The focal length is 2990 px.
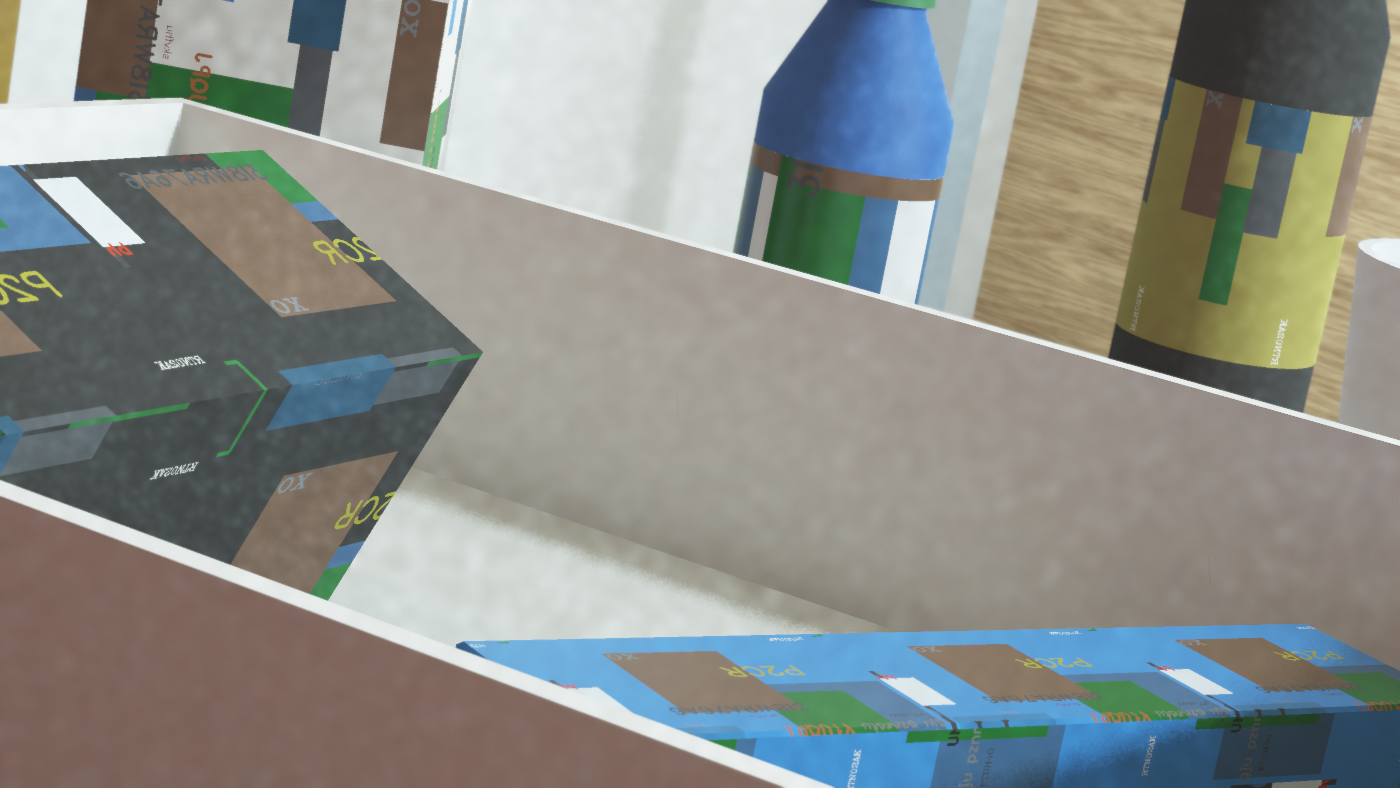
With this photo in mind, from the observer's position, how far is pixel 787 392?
678 millimetres

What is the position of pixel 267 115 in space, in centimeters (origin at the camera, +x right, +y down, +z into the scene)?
(-11.5, -7.4, 79.6)

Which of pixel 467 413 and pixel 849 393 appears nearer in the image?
pixel 849 393

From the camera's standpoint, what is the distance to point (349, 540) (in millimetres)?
569

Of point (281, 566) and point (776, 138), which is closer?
point (281, 566)

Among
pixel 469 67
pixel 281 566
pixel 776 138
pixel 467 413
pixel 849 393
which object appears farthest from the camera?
pixel 469 67

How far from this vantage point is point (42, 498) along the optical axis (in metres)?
0.406

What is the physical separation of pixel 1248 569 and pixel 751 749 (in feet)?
0.644

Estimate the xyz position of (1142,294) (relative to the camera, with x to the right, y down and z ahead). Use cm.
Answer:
(13.0, -2.9, 87.5)

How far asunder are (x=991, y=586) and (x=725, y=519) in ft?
0.222

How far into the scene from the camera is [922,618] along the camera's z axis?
26.27 inches

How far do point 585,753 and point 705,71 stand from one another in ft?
12.526

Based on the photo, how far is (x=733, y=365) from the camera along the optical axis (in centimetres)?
68.4

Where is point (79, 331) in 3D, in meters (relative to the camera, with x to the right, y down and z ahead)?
(-0.100, -0.010, 0.482)

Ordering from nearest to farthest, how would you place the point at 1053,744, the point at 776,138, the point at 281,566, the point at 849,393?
the point at 1053,744 < the point at 281,566 < the point at 849,393 < the point at 776,138

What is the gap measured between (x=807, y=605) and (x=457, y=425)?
0.103m

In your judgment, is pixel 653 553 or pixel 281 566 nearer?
pixel 281 566

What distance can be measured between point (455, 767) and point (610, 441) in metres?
0.333

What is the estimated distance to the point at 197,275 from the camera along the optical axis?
52.0cm

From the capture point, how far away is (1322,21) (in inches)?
33.13

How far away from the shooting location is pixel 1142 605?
64.1cm

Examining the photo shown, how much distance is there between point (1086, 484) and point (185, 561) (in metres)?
0.295

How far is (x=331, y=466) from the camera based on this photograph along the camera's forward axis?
54.0cm
